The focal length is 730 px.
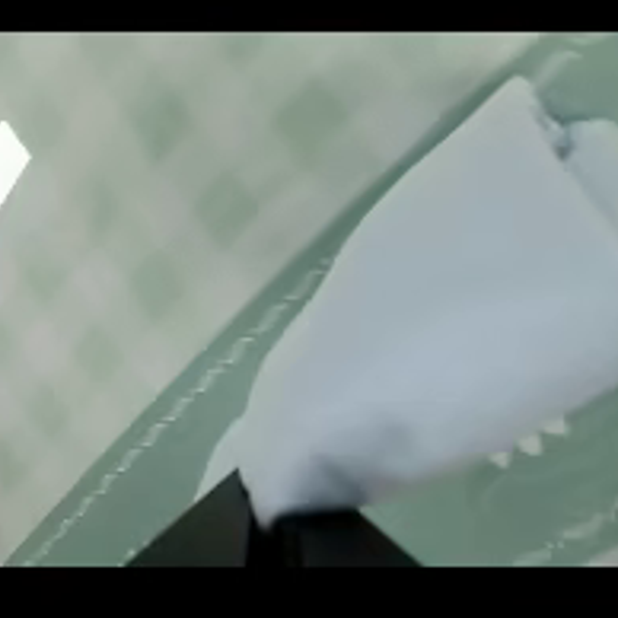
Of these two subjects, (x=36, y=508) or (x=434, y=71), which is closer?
(x=434, y=71)

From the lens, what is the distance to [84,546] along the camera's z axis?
2.014 ft

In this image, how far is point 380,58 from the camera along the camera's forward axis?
1.491 feet

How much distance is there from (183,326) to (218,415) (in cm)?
7.2

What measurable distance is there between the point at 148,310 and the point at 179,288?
35 mm

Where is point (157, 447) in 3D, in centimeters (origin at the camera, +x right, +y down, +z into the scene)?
(-11.9, 10.9, 56.6)

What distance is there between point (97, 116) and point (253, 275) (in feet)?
0.575

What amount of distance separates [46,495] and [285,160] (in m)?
0.364

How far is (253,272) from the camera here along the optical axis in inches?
20.09

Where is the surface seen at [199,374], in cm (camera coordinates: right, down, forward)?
(-8.2, 4.9, 54.1)

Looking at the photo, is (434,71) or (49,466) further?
(49,466)

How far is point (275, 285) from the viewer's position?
0.504 meters

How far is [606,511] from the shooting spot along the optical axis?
1.456 ft

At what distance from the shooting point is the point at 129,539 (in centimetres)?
59.3

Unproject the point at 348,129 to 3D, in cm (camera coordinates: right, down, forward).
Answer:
(2.5, -11.3, 46.8)

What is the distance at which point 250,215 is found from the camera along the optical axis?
506mm

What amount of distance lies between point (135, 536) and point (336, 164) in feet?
1.130

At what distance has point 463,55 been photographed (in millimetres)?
433

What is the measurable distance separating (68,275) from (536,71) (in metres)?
0.371

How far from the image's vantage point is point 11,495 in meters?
0.640
